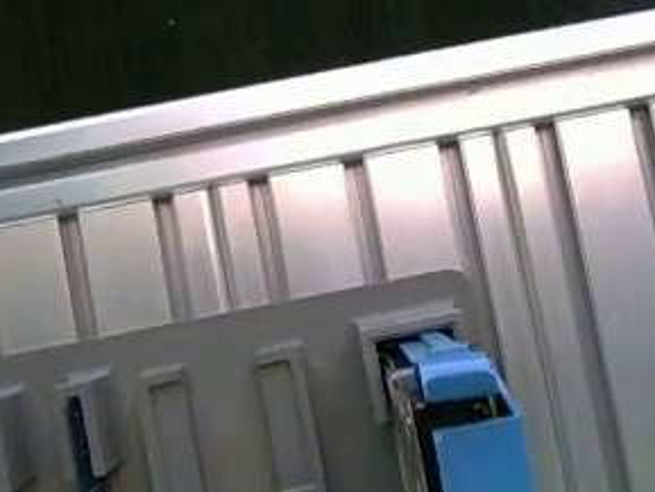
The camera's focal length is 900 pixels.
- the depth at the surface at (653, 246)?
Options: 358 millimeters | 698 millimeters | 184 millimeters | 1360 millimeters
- 358 millimeters
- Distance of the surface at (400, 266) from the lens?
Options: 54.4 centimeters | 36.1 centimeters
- 36.1 centimeters
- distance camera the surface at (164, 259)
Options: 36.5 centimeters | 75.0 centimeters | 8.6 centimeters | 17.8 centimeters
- 36.5 centimeters
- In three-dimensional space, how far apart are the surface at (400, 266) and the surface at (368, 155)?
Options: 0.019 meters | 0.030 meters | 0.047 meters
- 0.047 meters
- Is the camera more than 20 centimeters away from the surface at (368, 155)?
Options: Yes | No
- Yes
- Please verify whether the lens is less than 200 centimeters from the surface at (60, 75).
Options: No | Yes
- Yes
